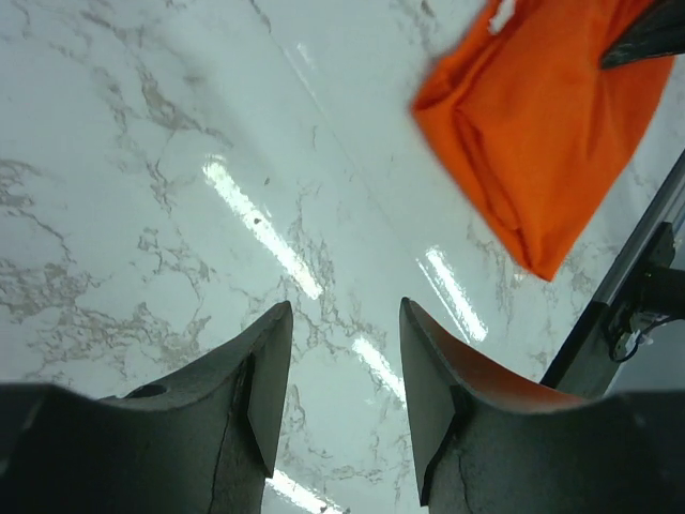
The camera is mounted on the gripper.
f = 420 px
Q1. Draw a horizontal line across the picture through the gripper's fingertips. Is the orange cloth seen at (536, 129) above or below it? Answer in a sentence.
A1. In the picture, the orange cloth seen at (536, 129) is above the gripper's fingertips.

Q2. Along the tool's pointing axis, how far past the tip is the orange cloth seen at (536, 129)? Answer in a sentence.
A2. The fingertips would come level with the orange cloth after a forward move of 21.2 cm.

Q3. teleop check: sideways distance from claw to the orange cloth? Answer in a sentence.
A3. With respect to the gripper tips, the lateral displacement of the orange cloth is 15.3 cm to the right.

